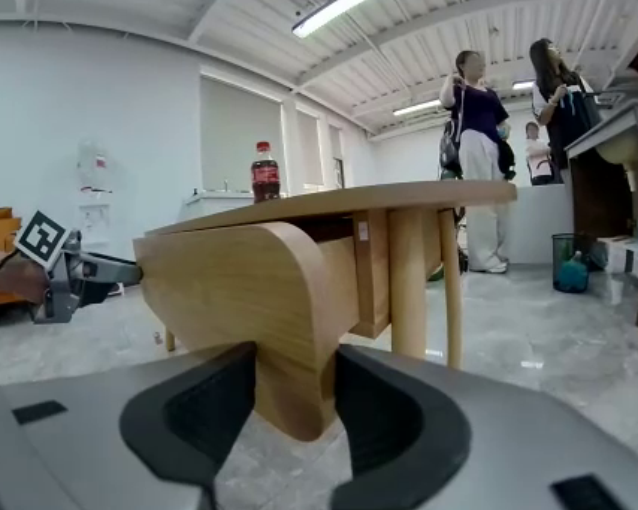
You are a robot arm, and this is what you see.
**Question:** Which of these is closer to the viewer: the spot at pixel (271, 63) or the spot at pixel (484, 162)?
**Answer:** The spot at pixel (484, 162).

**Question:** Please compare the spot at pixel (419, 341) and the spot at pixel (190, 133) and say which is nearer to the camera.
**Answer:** The spot at pixel (419, 341).

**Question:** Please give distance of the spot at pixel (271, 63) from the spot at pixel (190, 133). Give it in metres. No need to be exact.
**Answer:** 1.8 m.

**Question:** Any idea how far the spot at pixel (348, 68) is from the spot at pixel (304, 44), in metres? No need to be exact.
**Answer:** 1.0 m.

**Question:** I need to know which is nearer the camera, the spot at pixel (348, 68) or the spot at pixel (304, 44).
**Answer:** The spot at pixel (304, 44).

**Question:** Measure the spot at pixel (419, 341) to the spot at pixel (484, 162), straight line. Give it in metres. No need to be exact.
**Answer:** 1.5 m.

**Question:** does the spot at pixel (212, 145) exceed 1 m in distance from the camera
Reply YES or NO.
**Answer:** YES.

